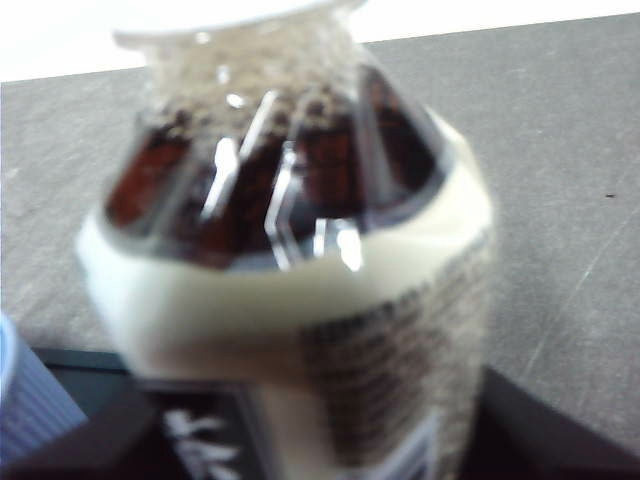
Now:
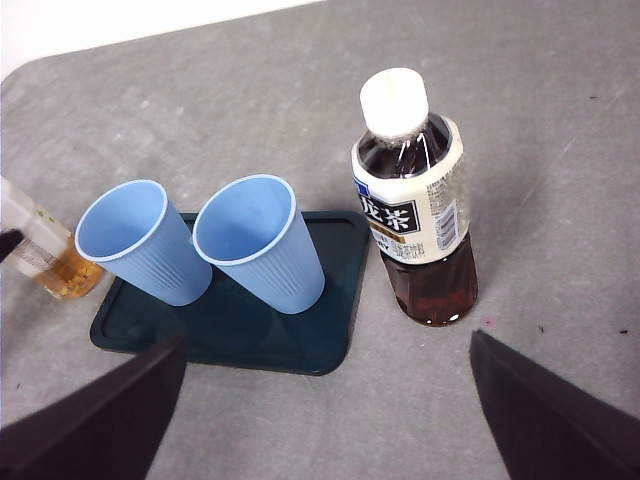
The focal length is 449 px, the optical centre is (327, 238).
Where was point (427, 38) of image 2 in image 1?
hidden
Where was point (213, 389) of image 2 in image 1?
out of view
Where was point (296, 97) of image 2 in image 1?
hidden
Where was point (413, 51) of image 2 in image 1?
hidden
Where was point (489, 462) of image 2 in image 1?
out of view
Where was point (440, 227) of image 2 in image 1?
out of view
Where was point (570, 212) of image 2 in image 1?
[617, 397]
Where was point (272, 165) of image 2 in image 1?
hidden
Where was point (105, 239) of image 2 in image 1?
out of view
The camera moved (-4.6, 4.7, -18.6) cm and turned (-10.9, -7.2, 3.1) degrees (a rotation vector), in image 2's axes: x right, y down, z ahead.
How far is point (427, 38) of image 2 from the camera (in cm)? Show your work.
In image 1: hidden, so can't triangulate
Depth: about 56.7 cm
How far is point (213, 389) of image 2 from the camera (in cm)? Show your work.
In image 1: out of view, so can't triangulate
Depth: about 38.2 cm
